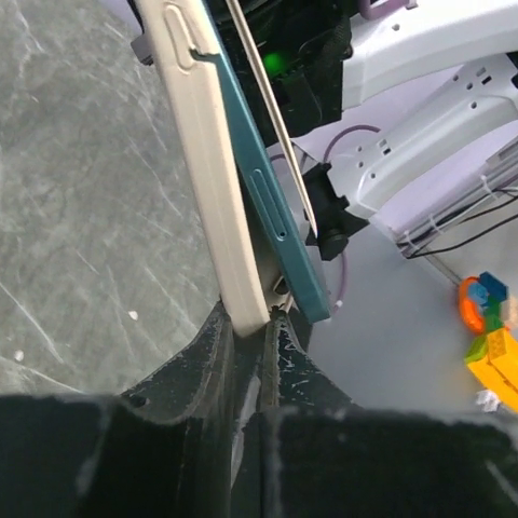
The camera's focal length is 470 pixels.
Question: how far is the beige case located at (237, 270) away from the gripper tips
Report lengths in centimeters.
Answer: 3.1 cm.

